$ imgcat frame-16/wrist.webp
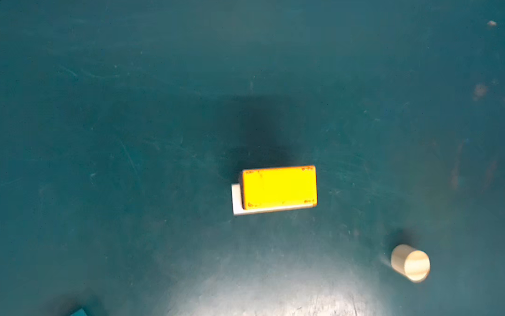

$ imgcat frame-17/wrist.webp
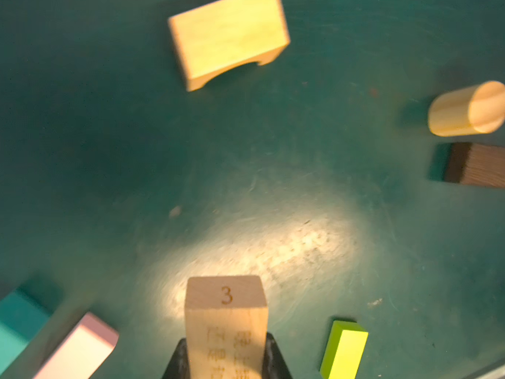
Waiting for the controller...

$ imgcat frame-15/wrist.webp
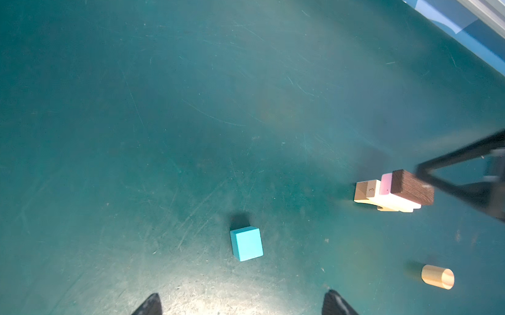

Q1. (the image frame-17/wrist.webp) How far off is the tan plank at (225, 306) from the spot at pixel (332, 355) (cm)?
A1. 18.7 cm.

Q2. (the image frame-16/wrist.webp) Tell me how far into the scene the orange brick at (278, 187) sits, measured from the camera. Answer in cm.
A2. 24.4 cm.

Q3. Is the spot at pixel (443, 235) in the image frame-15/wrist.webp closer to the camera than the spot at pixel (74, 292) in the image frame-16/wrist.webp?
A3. No.

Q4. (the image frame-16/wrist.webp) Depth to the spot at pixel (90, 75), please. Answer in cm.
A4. 31.5 cm.

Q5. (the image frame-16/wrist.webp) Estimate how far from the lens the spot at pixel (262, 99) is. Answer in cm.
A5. 33.0 cm.

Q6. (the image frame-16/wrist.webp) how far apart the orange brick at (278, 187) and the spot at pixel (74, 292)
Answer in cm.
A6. 22.5 cm.

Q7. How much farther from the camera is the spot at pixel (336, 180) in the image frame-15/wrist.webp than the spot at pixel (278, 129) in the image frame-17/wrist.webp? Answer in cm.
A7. 14.0 cm.

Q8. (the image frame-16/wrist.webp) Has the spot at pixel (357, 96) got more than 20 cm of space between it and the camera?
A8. Yes.

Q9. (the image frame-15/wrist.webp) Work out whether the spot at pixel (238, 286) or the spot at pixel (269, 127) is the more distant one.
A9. The spot at pixel (269, 127).

